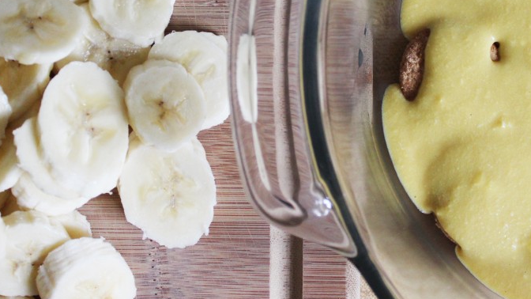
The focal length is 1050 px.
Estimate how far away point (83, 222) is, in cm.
32.5
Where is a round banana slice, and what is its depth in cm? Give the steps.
Position in the image: (84, 130)
Edges: (79, 62), (87, 196)
Apparent size = √((87 - 79)² + (196 - 62)²) = 134 px
True size ≈ 3.9 cm
Distance = focal length × true size / apparent size = 1050 × 3.9 / 134 = 30.6 cm
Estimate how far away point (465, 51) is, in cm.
29.9
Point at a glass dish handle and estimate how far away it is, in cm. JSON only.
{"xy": [277, 58], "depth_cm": 30.0}
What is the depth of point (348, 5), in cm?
31.3
